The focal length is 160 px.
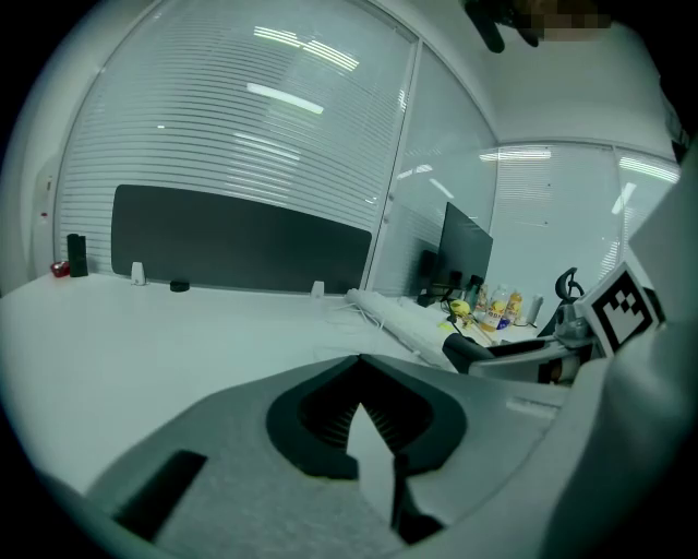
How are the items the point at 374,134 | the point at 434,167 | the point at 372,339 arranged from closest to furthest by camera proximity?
1. the point at 372,339
2. the point at 374,134
3. the point at 434,167

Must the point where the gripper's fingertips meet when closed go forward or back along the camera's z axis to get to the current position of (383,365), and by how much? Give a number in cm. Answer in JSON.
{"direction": "back", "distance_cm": 2.2}

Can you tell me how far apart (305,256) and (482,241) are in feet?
3.09

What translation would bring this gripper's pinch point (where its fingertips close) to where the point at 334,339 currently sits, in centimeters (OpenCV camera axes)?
(-4.7, 7.8, 21.7)

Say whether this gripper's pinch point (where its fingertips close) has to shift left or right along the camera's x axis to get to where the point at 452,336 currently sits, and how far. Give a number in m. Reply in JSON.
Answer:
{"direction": "right", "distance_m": 0.112}

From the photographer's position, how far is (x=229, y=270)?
1.231ft

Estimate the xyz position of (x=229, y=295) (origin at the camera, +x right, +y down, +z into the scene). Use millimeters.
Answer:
(-325, 52, 373)

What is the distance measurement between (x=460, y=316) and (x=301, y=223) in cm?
72.8

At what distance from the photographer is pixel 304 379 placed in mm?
71

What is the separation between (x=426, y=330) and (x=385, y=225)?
415 mm

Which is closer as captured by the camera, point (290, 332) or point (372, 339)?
point (290, 332)

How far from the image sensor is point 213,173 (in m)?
0.31

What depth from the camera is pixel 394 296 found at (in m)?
0.77

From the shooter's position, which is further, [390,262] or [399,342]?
[390,262]

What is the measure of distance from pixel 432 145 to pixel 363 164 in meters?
0.46

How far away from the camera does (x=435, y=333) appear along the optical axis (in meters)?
0.36

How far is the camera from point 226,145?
0.996 feet

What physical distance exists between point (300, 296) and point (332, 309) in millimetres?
113

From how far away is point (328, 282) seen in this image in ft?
1.75

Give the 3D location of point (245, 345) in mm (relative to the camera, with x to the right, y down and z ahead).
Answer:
(-178, 116, 233)

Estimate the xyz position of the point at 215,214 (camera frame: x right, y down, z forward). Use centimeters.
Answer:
(-33.7, -15.0, 32.0)

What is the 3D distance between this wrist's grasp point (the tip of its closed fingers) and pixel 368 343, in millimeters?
247

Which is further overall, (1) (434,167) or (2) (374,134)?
(1) (434,167)

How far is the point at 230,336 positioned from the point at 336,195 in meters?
0.48

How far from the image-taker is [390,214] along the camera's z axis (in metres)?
0.63

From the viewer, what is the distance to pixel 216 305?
12.22 inches

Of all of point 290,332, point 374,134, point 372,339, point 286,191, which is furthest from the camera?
point 374,134
